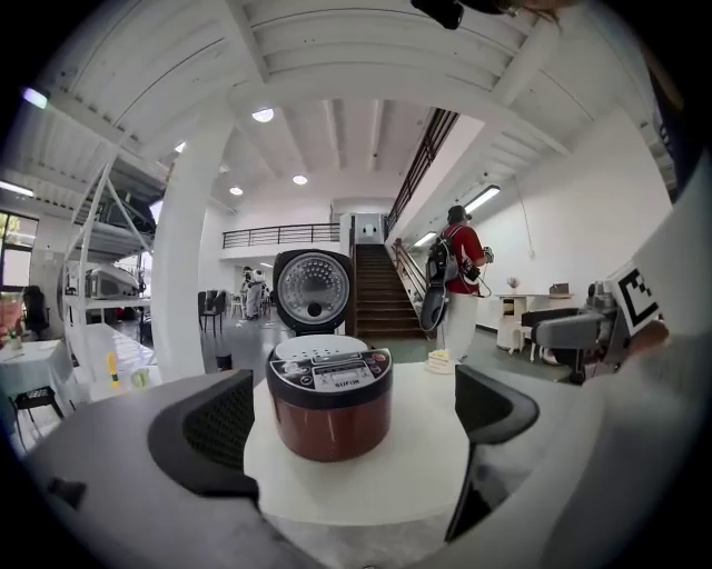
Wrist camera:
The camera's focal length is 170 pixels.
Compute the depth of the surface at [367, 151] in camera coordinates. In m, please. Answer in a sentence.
The surface at [367, 151] sits about 4.92 meters away.
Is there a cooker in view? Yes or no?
Yes.
